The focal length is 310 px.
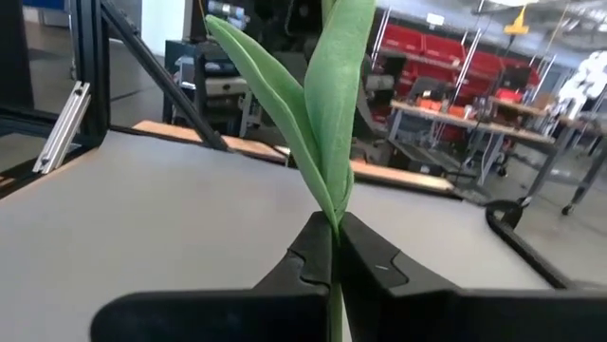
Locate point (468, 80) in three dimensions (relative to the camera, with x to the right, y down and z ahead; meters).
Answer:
(1.979, -1.114, 3.679)

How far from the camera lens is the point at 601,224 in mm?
3362

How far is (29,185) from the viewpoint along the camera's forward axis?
373 mm

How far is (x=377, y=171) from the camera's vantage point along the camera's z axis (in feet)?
2.219

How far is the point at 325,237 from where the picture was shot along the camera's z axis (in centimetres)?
8.4

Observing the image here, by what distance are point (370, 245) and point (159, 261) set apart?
0.293 m

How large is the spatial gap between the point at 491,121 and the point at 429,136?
64.8cm

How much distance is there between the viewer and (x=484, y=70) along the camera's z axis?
3636mm

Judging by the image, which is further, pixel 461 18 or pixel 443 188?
pixel 461 18

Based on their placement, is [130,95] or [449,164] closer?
[449,164]

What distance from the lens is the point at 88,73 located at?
0.462 metres

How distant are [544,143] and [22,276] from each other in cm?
402.1

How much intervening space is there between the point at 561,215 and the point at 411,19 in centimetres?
283.0

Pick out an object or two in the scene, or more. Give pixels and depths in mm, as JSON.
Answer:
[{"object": "long leaves", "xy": [326, 104], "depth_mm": 96}]

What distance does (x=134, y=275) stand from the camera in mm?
287

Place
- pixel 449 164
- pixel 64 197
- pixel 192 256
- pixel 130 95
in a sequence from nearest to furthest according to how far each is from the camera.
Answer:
pixel 192 256 < pixel 64 197 < pixel 449 164 < pixel 130 95

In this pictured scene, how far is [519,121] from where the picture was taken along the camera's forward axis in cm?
342.4

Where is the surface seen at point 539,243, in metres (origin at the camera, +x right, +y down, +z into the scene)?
(2.038, 0.620, 2.630)
